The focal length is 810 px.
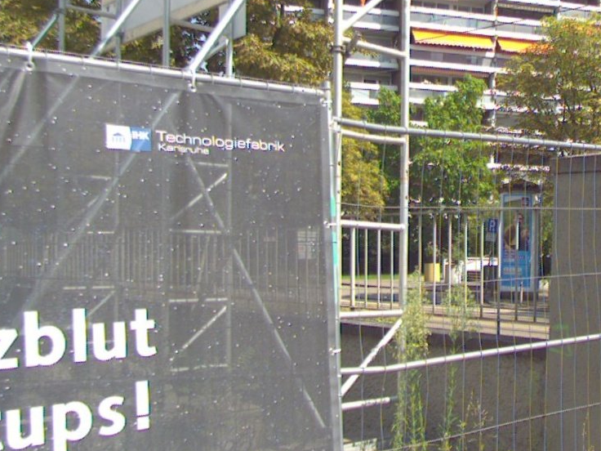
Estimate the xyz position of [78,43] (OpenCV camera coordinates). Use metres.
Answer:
(-0.64, -0.51, 2.52)

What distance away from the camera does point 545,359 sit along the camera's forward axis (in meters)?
4.33

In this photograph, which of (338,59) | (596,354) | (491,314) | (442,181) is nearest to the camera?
(596,354)

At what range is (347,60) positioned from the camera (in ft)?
15.2

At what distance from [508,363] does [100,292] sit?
9.24 feet

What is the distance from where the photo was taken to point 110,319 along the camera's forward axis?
243 cm

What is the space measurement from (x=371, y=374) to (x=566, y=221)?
1902mm

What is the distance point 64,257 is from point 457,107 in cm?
5007

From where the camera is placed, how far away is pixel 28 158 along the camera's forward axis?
2.37m

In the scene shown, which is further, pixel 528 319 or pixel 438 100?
pixel 438 100

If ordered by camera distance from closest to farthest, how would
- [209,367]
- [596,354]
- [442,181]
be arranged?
[596,354] < [209,367] < [442,181]

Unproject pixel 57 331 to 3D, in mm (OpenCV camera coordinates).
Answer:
(-662, 285, 2351)

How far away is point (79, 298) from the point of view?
2.38 m

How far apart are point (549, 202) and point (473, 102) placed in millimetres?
48310

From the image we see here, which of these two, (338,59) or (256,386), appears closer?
(338,59)

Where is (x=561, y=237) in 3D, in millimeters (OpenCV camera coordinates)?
(1392, 57, 4177)

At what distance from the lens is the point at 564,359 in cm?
416

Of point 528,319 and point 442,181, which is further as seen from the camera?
point 442,181

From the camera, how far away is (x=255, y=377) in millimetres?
6632

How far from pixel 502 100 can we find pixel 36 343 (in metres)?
27.8

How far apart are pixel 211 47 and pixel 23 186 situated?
1.93m

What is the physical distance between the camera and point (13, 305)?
7.55 feet

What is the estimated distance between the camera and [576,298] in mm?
4098
